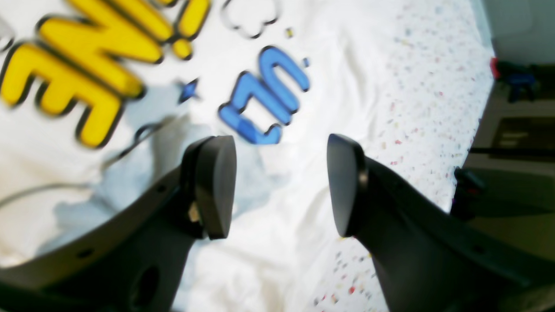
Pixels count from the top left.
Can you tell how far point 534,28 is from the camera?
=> 53.4 centimetres.
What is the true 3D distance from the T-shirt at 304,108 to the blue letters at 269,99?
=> 4.8 centimetres.
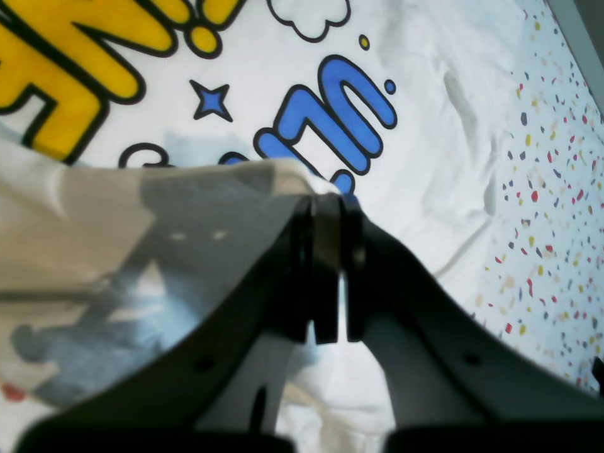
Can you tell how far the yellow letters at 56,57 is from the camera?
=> 15.8 centimetres.
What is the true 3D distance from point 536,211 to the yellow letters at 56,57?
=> 40.3 centimetres.
